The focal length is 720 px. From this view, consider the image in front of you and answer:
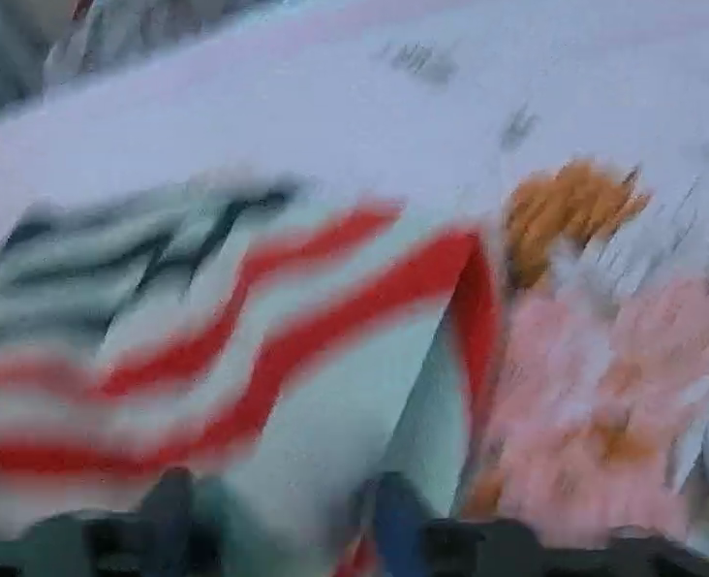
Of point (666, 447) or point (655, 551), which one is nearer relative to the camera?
point (655, 551)

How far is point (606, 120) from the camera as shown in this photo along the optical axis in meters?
0.29

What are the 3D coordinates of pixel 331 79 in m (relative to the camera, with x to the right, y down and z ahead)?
(-0.012, -0.121, 0.404)

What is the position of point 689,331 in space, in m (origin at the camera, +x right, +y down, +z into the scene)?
(0.106, 0.012, 0.211)

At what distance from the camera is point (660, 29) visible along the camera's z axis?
1.070 feet

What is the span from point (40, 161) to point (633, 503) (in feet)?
1.50

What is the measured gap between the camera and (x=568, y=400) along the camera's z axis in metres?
0.21

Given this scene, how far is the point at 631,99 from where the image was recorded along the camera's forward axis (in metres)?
0.30

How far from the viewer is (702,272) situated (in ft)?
0.74

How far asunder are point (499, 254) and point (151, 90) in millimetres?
328

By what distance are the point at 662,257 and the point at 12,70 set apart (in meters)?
2.00

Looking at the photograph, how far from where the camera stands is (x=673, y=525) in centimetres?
17.1

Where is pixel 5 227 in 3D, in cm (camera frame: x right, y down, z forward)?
(-22.7, -4.2, 43.1)

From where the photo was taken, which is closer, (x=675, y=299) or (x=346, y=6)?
(x=675, y=299)

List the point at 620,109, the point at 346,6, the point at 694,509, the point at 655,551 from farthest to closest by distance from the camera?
1. the point at 346,6
2. the point at 620,109
3. the point at 694,509
4. the point at 655,551

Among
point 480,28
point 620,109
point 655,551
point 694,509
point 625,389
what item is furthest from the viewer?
point 480,28

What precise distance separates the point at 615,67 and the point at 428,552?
11.33 inches

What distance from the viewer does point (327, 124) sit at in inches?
14.55

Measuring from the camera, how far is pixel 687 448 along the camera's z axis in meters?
0.18

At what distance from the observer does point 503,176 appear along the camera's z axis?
29.4 centimetres

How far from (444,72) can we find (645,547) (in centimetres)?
31.7

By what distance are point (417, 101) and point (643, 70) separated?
0.11 meters
